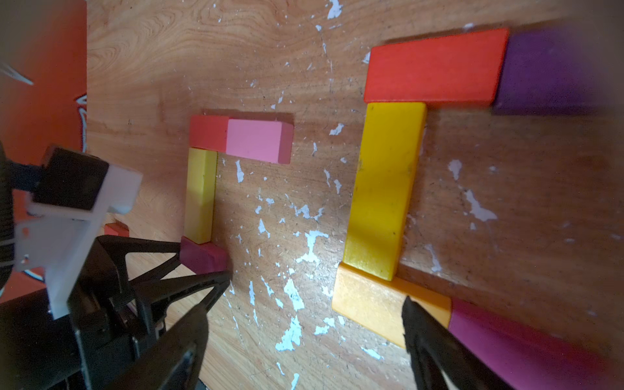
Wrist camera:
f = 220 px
Q1. Check the distance from my fingertips to the red bar at 432,67.
a: 4.9 inches
b: 2.7 inches
A1. a

Q2. Check the distance from my fingertips to the purple block at 546,70.
a: 5.3 inches
b: 9.8 inches
A2. a

Q3. Check the distance from my fingertips to the orange block at 368,304.
a: 7.3 inches
b: 1.9 inches
c: 3.7 inches
d: 1.0 inches
A3. b

